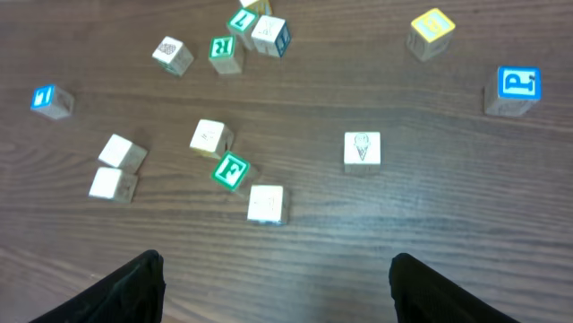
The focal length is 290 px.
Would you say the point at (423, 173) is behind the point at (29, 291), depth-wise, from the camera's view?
No.
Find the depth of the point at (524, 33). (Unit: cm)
28 centimeters.
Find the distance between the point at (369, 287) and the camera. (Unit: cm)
24 centimeters.
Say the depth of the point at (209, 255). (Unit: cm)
28 centimeters.
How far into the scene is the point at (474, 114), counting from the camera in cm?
27 centimeters.
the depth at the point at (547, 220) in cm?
23 centimeters.
